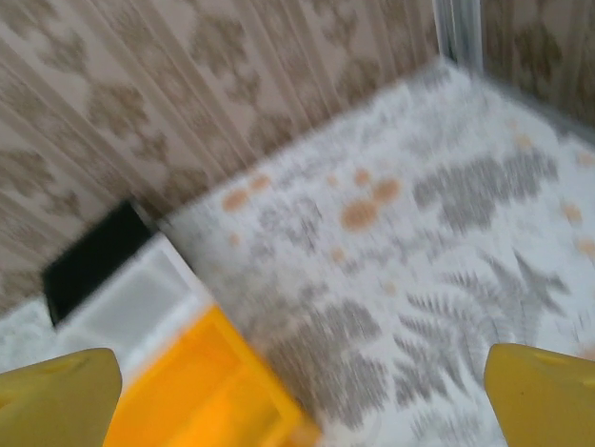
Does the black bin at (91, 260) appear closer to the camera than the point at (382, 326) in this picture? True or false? False
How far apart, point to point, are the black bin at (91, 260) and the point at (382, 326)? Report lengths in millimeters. 369 millimeters
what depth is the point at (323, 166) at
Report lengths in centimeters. 47.1 centimeters
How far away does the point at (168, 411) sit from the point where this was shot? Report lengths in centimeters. 31.7 centimeters
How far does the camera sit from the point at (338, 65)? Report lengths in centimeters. 48.7 centimeters
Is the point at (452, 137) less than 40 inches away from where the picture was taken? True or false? True
